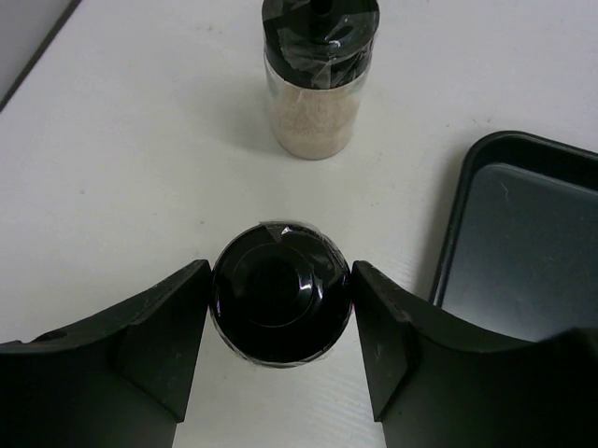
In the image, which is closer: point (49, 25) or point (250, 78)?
point (250, 78)

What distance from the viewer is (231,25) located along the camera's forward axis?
32.0cm

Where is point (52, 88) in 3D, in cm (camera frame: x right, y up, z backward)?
(-20.3, 12.0, -30.6)

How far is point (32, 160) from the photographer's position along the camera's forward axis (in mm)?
288

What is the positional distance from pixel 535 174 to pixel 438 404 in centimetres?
27.5

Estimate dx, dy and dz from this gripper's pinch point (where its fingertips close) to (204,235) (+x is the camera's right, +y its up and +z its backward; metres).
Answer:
(-0.060, 0.012, -0.119)

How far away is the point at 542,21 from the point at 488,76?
0.257ft

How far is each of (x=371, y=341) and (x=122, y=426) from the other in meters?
0.074

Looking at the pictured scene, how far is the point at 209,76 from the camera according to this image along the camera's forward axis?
0.306 m

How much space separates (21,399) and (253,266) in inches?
3.43

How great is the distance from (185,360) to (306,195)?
0.178m

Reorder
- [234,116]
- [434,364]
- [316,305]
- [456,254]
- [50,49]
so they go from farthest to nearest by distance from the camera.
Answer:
1. [50,49]
2. [234,116]
3. [456,254]
4. [316,305]
5. [434,364]

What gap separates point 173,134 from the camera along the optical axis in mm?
292

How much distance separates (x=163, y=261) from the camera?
264 mm

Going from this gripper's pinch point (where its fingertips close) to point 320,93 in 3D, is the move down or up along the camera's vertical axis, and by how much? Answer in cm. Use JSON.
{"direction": "up", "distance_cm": 9.2}

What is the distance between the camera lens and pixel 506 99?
29.6cm

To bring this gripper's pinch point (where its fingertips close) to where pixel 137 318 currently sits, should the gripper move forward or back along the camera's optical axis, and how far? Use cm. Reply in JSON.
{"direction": "back", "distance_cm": 6.3}

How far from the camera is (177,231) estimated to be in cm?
26.9

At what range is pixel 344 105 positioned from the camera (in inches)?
8.63

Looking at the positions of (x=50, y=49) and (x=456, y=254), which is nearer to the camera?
(x=456, y=254)

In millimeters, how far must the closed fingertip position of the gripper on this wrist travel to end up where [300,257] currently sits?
18

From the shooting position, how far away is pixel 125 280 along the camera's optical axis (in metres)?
0.260

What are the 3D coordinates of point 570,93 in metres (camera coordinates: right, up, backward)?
(0.229, 0.112, -0.296)

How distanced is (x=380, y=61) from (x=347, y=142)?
0.086 metres

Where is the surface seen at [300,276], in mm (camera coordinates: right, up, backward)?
(3, -17, -132)

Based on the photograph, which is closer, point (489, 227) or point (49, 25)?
point (489, 227)

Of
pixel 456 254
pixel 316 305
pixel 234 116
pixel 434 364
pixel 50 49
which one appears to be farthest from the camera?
pixel 50 49
